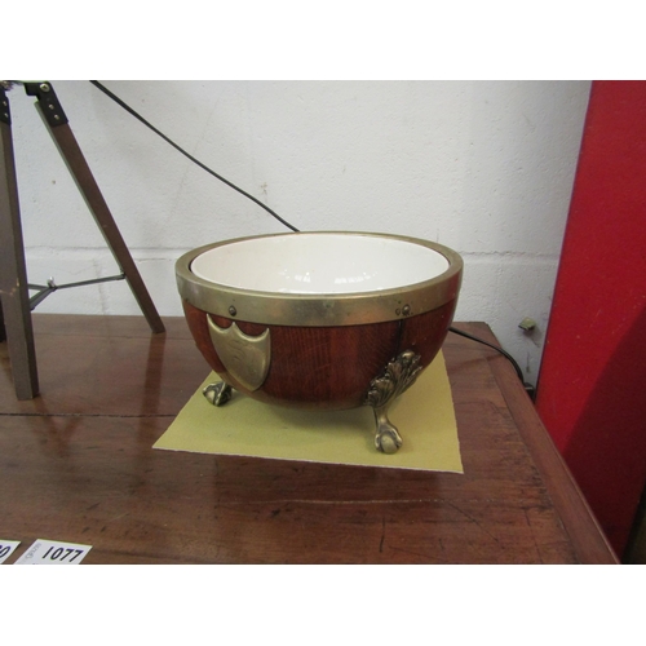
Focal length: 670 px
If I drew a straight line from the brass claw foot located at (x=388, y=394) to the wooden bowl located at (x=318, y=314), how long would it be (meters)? 0.098 m.
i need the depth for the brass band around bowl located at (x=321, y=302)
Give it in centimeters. 47.8 cm.
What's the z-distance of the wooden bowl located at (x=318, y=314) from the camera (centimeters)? 48.0 cm.
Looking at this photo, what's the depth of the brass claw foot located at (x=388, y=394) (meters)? 0.531 m.
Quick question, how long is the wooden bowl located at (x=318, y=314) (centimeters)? 20.6 cm.
